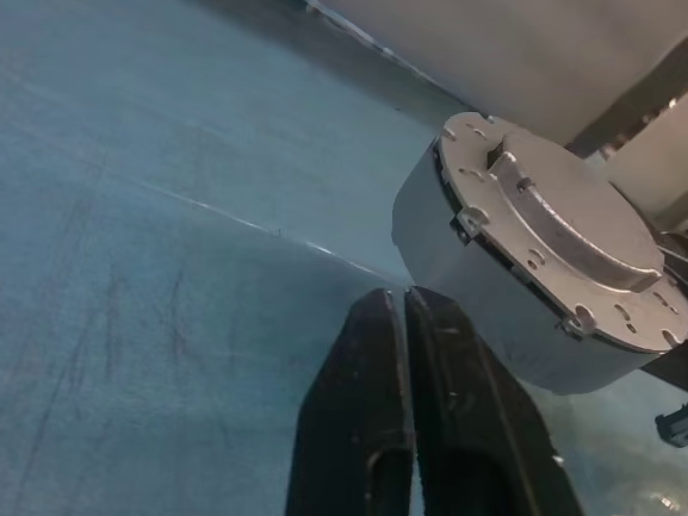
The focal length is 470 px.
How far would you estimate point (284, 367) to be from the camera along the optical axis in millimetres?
170

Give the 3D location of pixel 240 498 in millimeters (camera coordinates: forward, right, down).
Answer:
(129, -28, 66)

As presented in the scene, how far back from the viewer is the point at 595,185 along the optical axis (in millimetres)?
155

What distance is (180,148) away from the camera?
0.763ft

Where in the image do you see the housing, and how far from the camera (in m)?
(440, 240), 0.118 m

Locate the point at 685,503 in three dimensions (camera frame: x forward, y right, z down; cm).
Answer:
(24.8, 18.1, 13.1)

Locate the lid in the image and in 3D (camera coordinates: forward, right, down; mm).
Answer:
(559,235), at (120, 55, -6)

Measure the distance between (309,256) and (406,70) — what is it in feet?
1.575

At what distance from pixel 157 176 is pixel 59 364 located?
10.2 centimetres

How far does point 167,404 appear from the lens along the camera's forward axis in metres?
0.137

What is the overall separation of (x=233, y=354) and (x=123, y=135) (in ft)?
0.400

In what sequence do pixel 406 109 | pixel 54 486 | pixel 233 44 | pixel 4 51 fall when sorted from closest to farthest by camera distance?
pixel 54 486 → pixel 4 51 → pixel 233 44 → pixel 406 109

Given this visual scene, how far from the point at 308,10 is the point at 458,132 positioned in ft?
1.671

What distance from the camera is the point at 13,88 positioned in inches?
7.82

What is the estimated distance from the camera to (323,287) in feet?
0.705

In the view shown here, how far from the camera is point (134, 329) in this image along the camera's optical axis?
0.488 feet

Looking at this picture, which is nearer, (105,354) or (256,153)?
(105,354)

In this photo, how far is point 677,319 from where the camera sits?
0.435ft

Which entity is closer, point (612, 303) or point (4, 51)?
point (612, 303)
